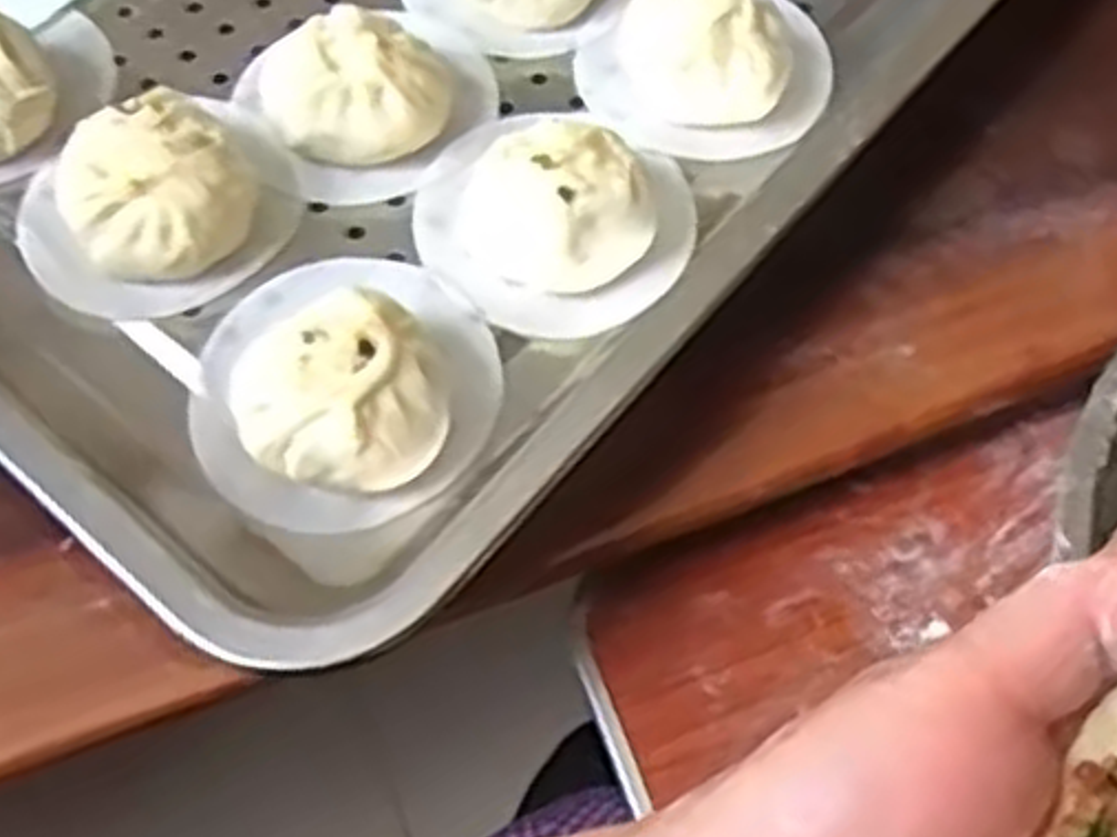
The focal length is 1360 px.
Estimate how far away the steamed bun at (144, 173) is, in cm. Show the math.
Endpoints: (52, 185), (260, 185)
Actual size ≈ 6.2 cm
Size in pixels = 260 - 52 = 208 px
Depth = focal length × actual size / size in pixels = 1360 × 6.2 / 208 = 40.5 cm
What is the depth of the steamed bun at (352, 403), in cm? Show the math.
Endpoints: (227, 393), (447, 392)
Actual size ≈ 5.9 cm
Size in pixels = √((447 - 227)² + (393 - 392)²) = 220 px
Depth = focal length × actual size / size in pixels = 1360 × 5.9 / 220 = 36.5 cm
